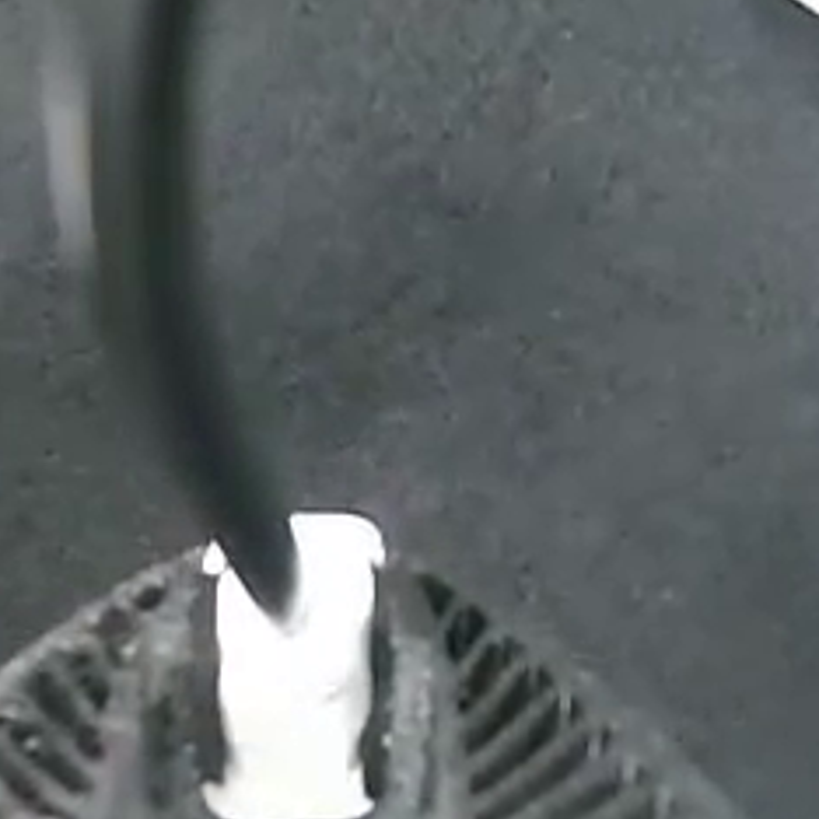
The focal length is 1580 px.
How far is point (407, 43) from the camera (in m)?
0.240
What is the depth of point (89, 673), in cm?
11.2
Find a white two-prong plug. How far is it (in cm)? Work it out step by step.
Location: (292, 750)
Opposite edges: (218, 668), (369, 668)
Span in the image = 369 - 218 = 151 px
Physical span ~ 1.2 cm
Distance = focal length * physical span / span in the image = 1580 * 1.2 / 151 = 12.6 cm
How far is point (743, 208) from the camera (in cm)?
24.1
